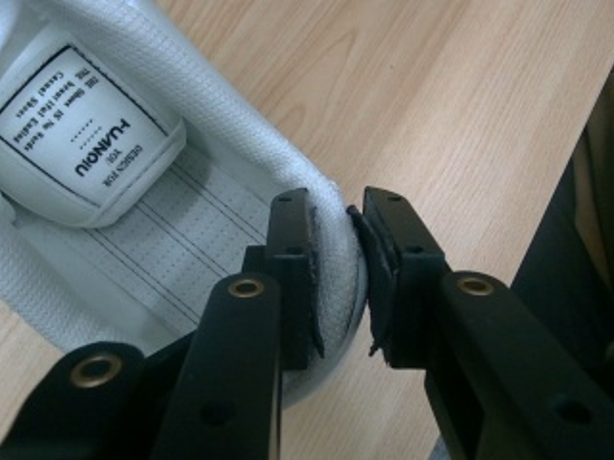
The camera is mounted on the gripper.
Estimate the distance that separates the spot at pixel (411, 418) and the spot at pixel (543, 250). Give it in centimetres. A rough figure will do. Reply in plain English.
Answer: Straight-line distance, the spot at pixel (411, 418) to the spot at pixel (543, 250): 16 centimetres.
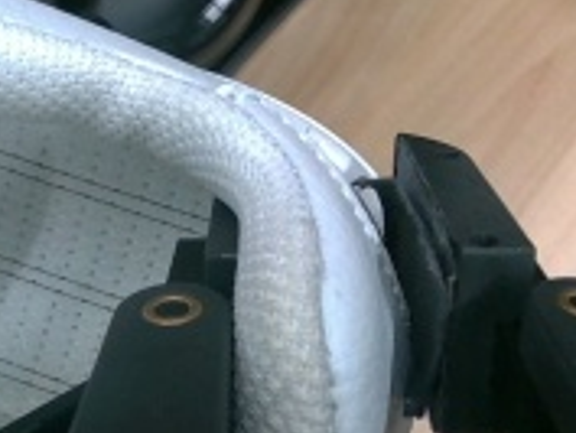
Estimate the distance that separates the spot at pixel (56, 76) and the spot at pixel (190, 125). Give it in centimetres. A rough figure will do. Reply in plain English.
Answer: Straight-line distance, the spot at pixel (56, 76) to the spot at pixel (190, 125): 2 centimetres.
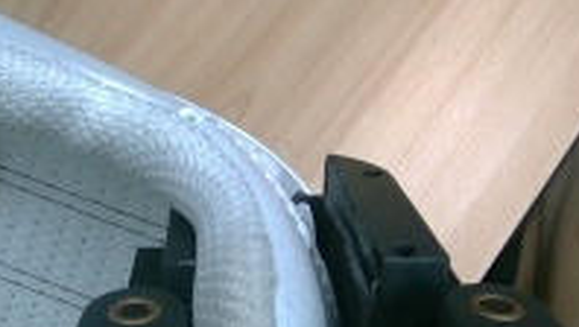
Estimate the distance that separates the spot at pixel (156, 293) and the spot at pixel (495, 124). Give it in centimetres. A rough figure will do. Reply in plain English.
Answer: Straight-line distance, the spot at pixel (156, 293) to the spot at pixel (495, 124): 24 centimetres.
